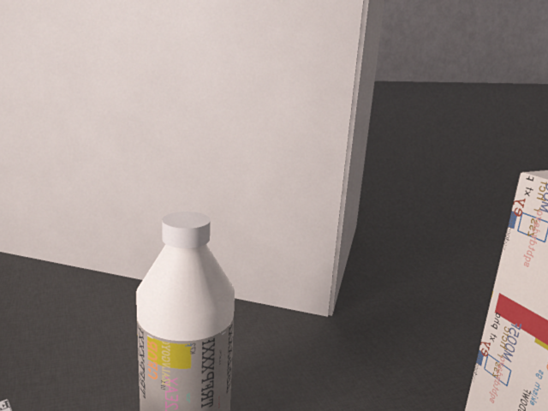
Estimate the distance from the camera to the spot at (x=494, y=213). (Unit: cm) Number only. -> 88.7
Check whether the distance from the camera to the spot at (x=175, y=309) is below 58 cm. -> yes
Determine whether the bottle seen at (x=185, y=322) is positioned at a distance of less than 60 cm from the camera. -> yes
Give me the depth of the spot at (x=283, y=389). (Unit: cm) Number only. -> 40.3
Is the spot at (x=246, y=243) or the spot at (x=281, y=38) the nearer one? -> spot at (x=281, y=38)
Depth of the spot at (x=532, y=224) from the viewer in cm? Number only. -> 30.9
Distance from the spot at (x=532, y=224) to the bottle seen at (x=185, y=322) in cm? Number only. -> 22.0
